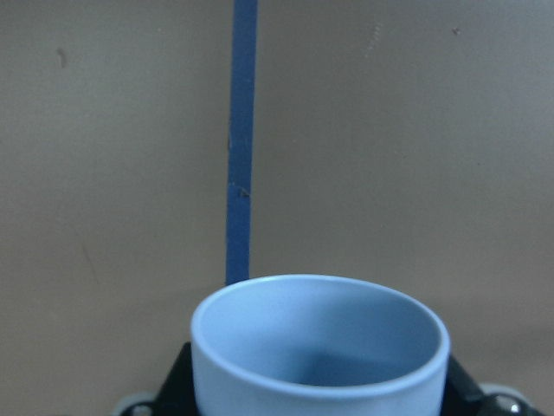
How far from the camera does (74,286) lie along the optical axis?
0.173 meters

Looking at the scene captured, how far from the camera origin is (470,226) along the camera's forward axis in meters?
0.186

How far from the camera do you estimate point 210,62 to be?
0.565 feet

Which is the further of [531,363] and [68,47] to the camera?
[531,363]

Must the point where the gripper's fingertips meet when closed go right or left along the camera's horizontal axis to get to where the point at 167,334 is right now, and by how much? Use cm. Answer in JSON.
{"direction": "left", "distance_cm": 6.1}

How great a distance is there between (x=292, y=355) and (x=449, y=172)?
0.110m

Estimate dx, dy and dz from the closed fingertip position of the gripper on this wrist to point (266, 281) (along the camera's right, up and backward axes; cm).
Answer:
(-1.7, 2.7, -0.8)

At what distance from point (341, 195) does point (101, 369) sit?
130 mm

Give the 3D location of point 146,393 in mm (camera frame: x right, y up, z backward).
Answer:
(-58, -81, -177)

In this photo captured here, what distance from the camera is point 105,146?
171 mm

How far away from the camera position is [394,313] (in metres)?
0.171

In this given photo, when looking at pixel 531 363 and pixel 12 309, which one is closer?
pixel 12 309

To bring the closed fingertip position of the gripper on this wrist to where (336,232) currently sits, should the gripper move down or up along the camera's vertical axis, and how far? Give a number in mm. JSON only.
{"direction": "up", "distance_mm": 47}

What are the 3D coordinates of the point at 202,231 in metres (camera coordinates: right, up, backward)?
(-0.034, -0.010, -0.176)

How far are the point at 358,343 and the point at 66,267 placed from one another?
12.6 centimetres

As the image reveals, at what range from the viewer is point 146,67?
17.1cm

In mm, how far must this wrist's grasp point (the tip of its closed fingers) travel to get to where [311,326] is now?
10

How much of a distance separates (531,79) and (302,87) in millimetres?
106

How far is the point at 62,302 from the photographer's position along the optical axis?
172mm

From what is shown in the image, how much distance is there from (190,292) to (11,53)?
125 millimetres

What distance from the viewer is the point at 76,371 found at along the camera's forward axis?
0.174 metres

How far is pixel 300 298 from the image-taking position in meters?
0.167

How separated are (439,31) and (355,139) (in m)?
0.061

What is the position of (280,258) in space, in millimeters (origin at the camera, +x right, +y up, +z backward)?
(1, -23, -179)
